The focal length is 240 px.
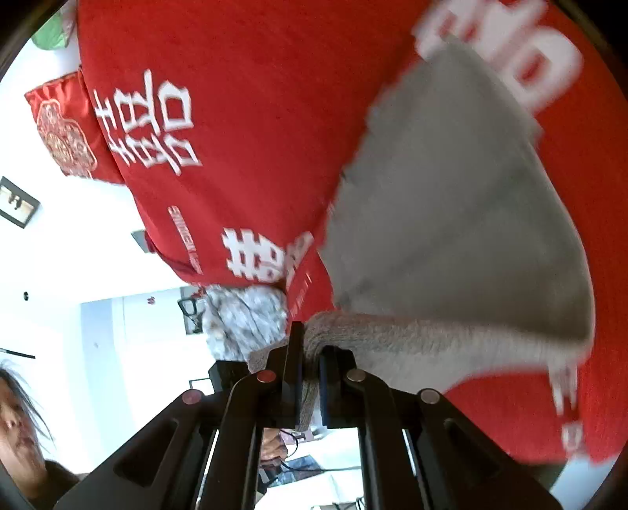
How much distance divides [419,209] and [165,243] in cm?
79.7

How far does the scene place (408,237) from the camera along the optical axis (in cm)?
29.4

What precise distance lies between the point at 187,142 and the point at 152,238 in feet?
1.703

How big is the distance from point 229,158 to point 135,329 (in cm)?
327.0

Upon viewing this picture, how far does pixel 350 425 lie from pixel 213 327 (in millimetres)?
1065

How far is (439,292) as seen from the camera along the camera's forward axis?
9.57 inches

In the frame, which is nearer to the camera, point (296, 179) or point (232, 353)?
point (296, 179)

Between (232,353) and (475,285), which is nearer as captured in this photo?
(475,285)

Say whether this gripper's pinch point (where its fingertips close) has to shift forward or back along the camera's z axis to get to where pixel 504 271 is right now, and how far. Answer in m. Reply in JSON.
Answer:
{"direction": "forward", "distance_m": 0.029}

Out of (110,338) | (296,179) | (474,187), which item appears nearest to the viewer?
(474,187)

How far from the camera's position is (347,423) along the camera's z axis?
6.6 centimetres

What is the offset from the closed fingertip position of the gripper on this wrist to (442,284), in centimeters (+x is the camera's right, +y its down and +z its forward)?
(14.8, -1.8, 10.9)

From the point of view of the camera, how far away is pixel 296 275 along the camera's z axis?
86.9 cm

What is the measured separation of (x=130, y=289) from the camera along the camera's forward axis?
1.645 meters

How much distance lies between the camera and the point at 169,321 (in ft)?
9.098

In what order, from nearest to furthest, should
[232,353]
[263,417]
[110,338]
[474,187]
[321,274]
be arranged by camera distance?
[263,417] < [474,187] < [321,274] < [232,353] < [110,338]

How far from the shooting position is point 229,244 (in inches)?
29.43

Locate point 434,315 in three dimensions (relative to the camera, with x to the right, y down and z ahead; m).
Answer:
(0.148, 0.057, 0.251)

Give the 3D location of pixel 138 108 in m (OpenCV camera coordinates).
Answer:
(-0.283, -0.265, 0.260)

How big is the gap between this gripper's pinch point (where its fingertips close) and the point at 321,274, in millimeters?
528

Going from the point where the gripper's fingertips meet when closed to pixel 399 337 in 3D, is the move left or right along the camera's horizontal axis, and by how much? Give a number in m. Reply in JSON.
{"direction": "right", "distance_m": 0.043}

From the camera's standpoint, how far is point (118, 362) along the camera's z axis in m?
2.340

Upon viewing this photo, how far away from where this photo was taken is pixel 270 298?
1023 mm

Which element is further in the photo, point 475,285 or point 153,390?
point 153,390

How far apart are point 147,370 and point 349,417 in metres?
3.484

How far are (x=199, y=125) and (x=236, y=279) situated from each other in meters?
0.762

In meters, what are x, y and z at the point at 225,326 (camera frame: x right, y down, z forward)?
(-0.376, 0.274, 1.040)
